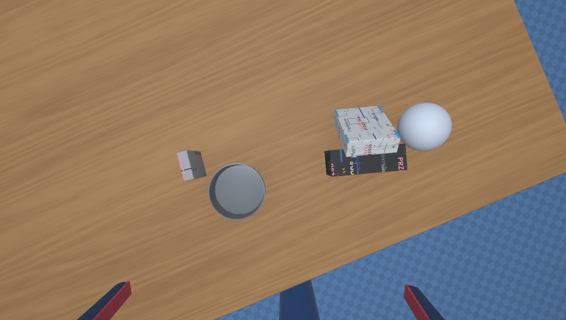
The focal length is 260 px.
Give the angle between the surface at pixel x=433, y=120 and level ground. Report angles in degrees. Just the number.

11

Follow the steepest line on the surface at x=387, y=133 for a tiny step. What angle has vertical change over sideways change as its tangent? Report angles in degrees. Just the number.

49

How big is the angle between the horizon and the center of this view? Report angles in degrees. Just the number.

90

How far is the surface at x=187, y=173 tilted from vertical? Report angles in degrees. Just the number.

89

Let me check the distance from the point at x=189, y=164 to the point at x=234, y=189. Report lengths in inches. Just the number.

3

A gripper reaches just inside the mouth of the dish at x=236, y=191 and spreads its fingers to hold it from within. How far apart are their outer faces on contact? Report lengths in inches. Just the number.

3

